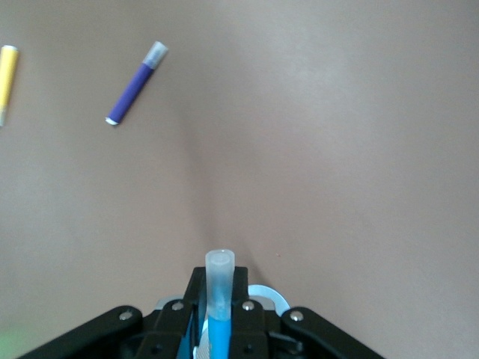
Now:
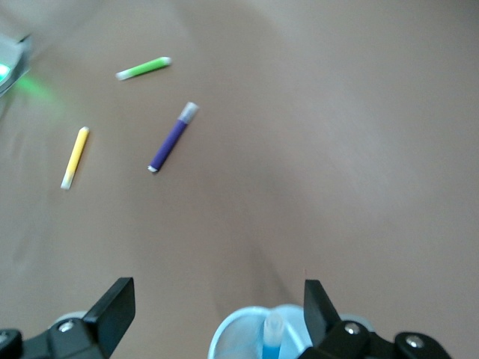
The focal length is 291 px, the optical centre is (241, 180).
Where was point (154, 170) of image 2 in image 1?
[114, 123]
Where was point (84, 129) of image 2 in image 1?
[11, 48]
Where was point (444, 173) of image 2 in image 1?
[422, 177]
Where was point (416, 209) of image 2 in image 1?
[389, 208]
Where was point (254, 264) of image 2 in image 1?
[228, 241]
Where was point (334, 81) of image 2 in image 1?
[331, 49]
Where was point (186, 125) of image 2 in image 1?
[152, 70]
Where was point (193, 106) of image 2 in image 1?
[161, 47]
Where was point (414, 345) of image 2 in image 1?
on the gripper
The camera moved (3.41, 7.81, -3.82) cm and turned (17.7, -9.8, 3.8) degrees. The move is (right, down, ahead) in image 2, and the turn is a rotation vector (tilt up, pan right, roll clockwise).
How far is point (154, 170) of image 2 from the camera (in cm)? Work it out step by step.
In image 1: (114, 123)
Lens distortion: small
With the camera's turn undone = (114, 123) rotated by (-17.7, 9.8, -3.8) degrees = (170, 221)
Parallax in y = 221 − 170 = 51 px
Pixels from centre = 221 − 180 = 41 px
Depth = (focal length × move down − pixels from centre × move ahead) / parallax = (291 × 7.81 − 41 × (-3.82)) / 51 = (2272.71 − (-156.62)) / 51 = 2429.33 / 51 = 47.6 cm
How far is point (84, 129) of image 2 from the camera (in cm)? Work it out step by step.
In image 1: (11, 48)
Lens distortion: small
With the camera's turn undone = (11, 48) rotated by (-17.7, 9.8, -3.8) degrees = (92, 165)
Parallax in y = 165 − 129 = 36 px
Pixels from centre = 165 − 180 = -15 px
Depth = (focal length × move down − pixels from centre × move ahead) / parallax = (291 × 7.81 − (-15) × (-3.82)) / 36 = (2272.71 − 57.3) / 36 = 2215.41 / 36 = 61.5 cm
